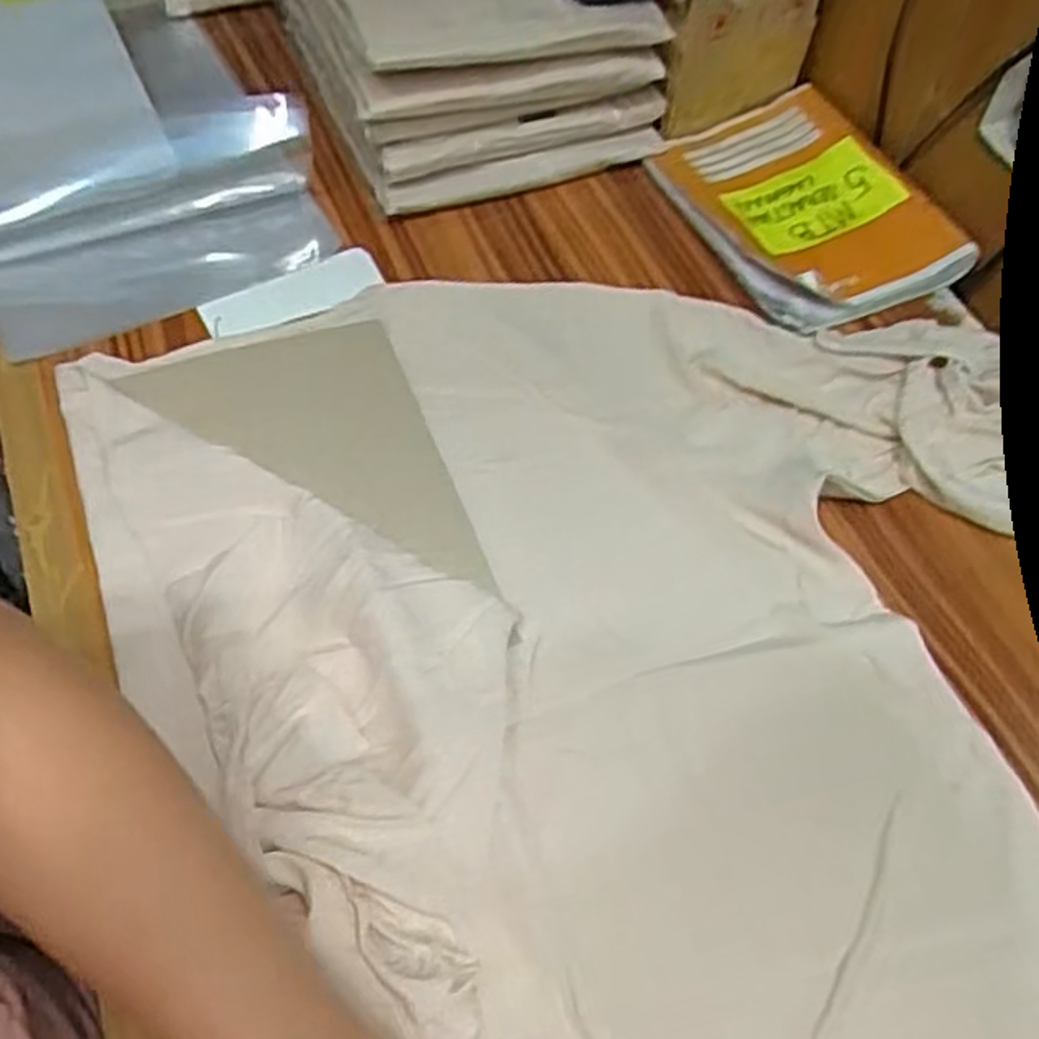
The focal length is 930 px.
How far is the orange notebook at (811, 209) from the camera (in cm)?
64.4
